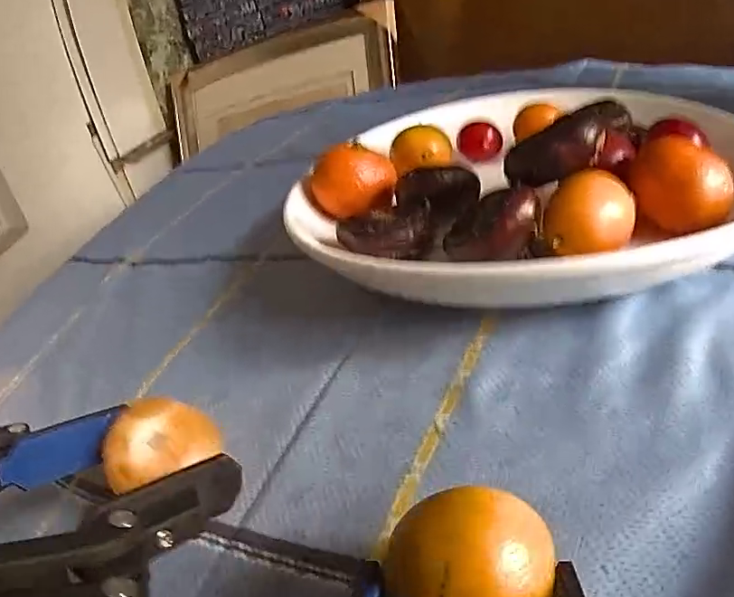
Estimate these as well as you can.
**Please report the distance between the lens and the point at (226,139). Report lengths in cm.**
Depth: 67.0 centimeters.

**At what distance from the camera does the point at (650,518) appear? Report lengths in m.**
Roughly 0.125 meters.

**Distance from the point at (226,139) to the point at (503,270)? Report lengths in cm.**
My estimate is 57.8 centimeters.

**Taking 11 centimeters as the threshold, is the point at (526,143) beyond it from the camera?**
Yes

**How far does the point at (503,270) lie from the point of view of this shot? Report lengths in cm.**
Around 17.4 centimeters.

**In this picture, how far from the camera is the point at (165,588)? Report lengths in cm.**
Close to 15.6 centimeters.

